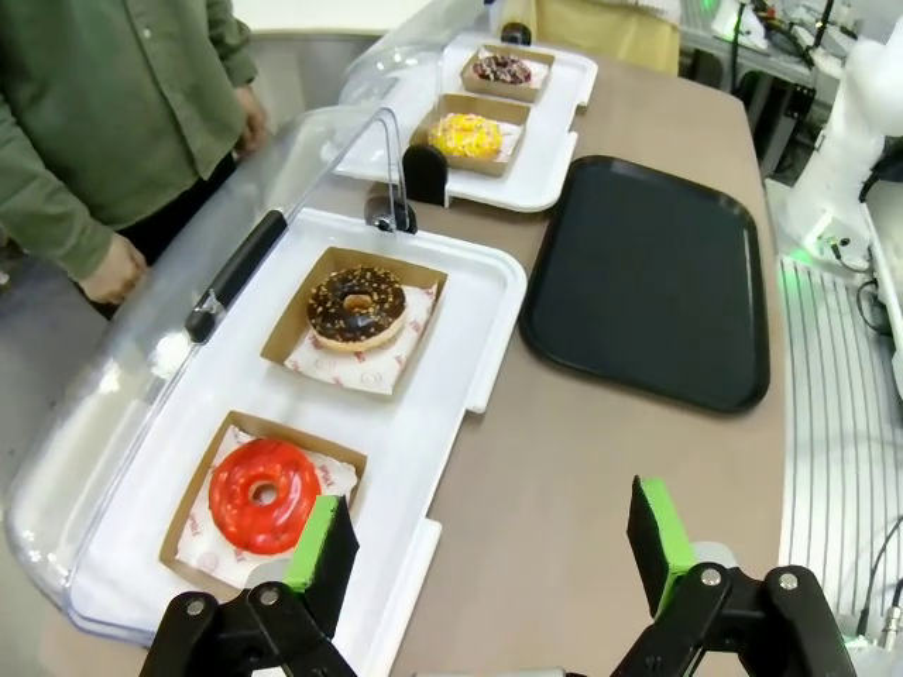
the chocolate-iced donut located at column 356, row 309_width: 91mm
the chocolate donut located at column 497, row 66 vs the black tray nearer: the black tray
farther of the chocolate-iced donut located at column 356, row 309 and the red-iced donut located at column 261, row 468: the chocolate-iced donut
